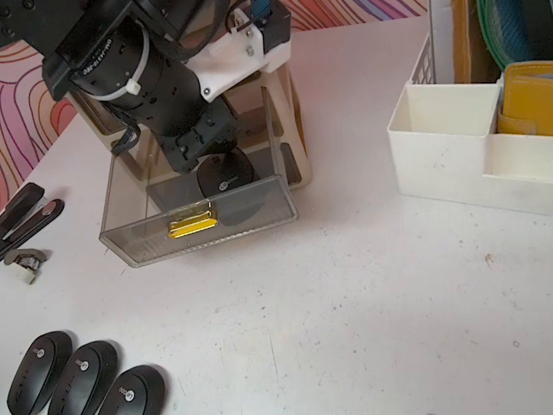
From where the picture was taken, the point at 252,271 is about 49 cm away.
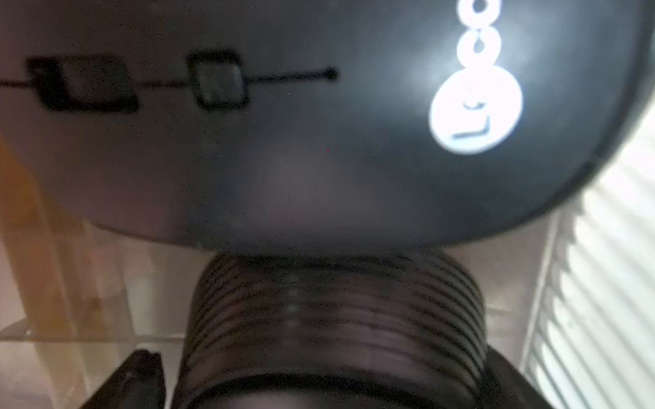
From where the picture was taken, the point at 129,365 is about 9 cm away.
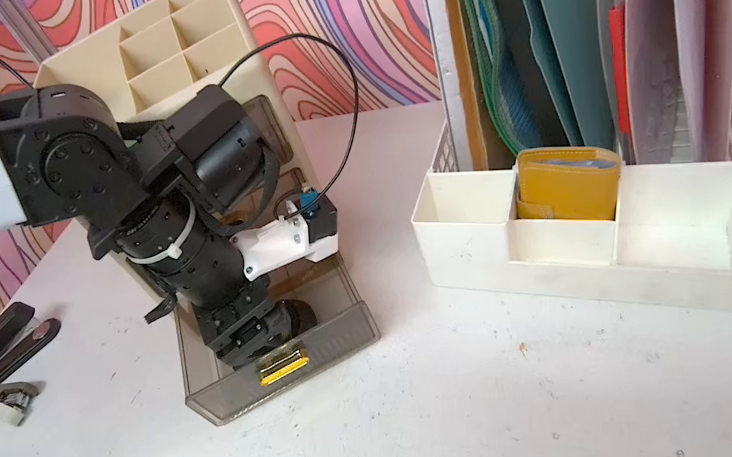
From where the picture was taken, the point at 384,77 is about 76 cm away.
